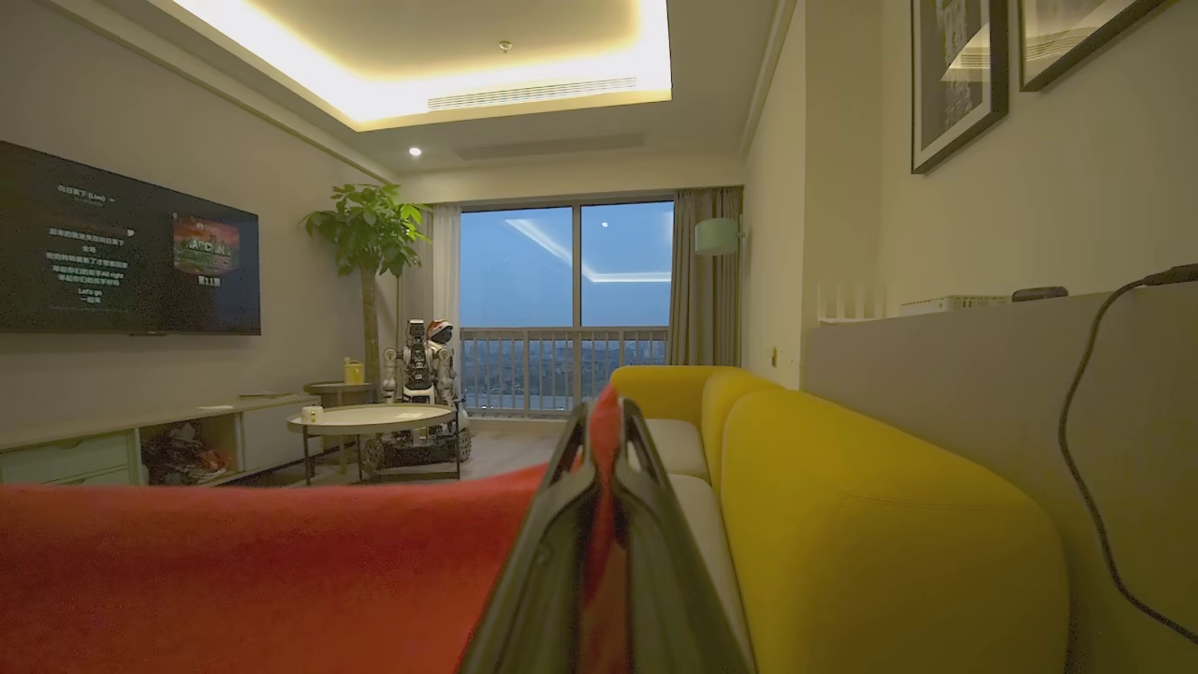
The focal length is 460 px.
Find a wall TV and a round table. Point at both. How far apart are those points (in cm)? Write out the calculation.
Wall TV: at (123, 247), depth ≈ 205.5 cm
Round table: at (374, 418), depth ≈ 227.1 cm
Difference in the image plane ≈ 137.5 cm
Depth difference = 227.1 - 205.5 = 21.6 cm
Distance = √(difference in the image plane² + depth difference²) = √(137.5² + 21.6²) = 139.2 cm
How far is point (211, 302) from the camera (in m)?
2.484
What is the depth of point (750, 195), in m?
3.336
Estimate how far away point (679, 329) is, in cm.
384.9
